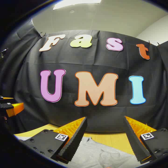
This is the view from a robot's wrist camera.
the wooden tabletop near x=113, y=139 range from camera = 43.5 cm
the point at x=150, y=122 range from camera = 44.8 cm
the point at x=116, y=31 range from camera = 183.8 cm
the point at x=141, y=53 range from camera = 68.7 cm
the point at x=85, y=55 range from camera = 69.5 cm
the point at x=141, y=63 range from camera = 65.6 cm
